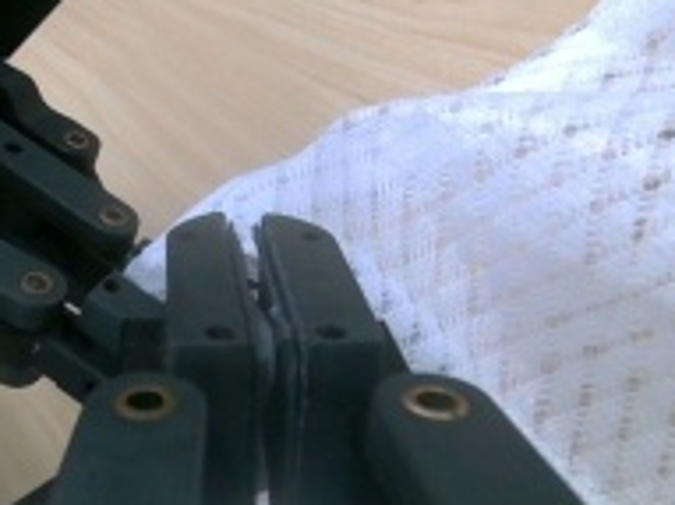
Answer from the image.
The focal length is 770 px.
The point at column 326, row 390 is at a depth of 7 centimeters.
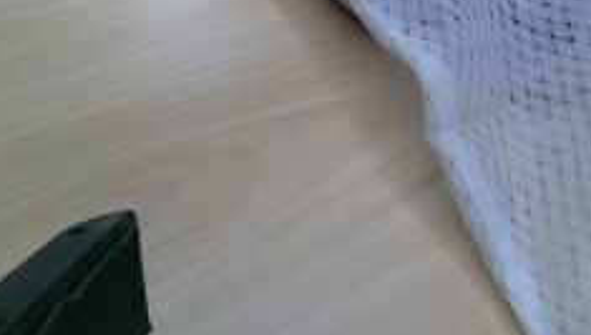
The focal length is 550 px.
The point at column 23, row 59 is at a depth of 21 centimeters.
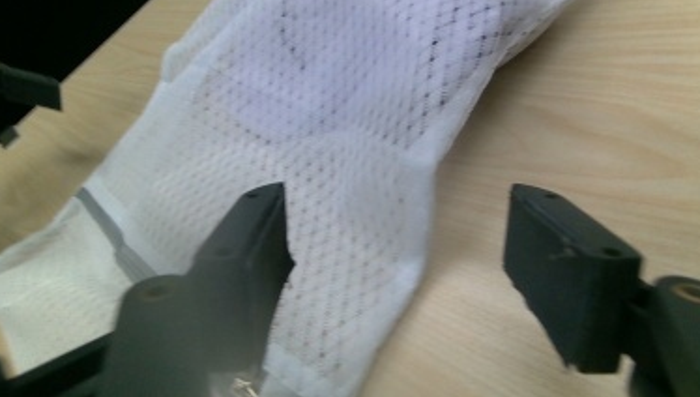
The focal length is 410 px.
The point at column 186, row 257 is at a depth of 21 centimeters.
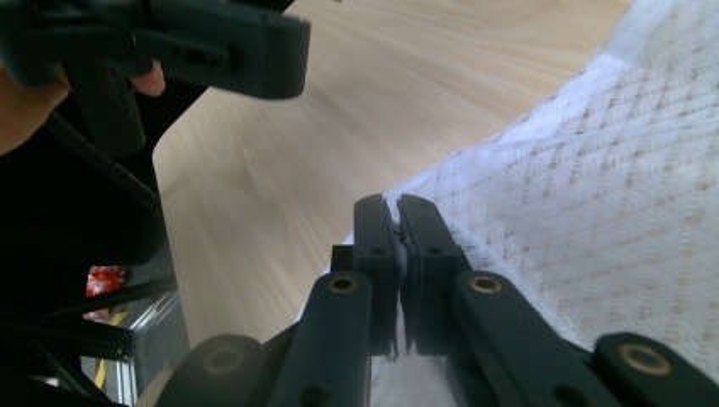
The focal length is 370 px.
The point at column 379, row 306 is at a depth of 8 centimeters.
